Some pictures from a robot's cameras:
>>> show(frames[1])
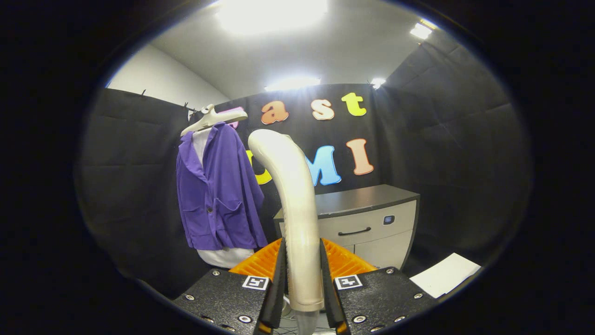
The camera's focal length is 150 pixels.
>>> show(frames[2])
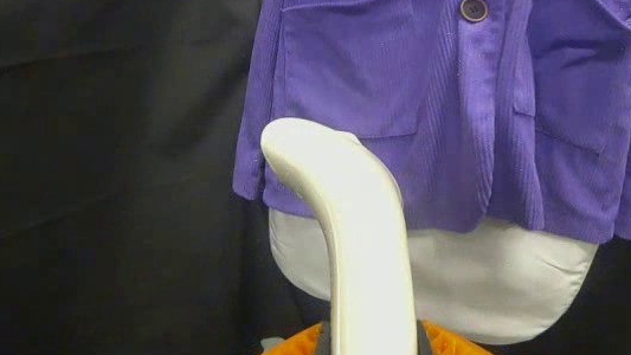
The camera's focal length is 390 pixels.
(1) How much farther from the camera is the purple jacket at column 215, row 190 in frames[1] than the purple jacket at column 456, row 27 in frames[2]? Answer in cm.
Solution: 24.2
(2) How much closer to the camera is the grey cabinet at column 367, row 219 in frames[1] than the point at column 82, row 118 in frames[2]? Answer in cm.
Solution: 25.2
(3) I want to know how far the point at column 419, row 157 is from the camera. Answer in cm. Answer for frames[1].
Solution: 72.6
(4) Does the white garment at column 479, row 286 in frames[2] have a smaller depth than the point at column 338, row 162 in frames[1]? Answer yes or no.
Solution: Yes
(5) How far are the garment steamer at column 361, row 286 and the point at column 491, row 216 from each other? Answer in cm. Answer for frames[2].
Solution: 18.9
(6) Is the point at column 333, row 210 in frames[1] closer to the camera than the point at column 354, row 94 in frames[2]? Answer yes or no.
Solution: No
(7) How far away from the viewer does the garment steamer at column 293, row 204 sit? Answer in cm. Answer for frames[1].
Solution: 13.2
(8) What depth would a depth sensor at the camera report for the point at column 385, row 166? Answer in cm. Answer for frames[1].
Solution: 99.4
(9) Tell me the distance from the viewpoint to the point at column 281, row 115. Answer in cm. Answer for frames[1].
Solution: 112.3
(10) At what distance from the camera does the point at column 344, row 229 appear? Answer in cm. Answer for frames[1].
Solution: 44.8
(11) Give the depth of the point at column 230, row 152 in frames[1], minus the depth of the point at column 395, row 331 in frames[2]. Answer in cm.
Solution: 41.4
